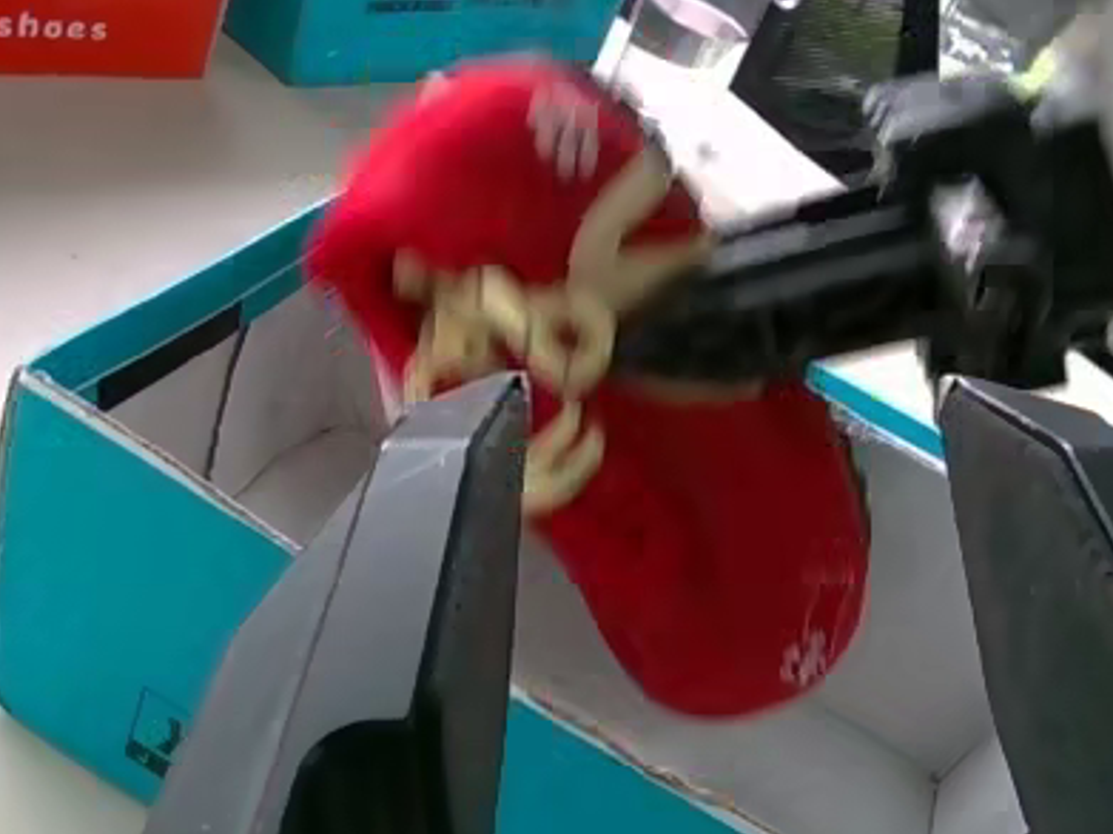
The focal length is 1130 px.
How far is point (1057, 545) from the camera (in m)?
0.079
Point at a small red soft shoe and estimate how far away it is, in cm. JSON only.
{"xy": [513, 212], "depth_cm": 18.8}
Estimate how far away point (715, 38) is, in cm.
54.6
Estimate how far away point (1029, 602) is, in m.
0.083
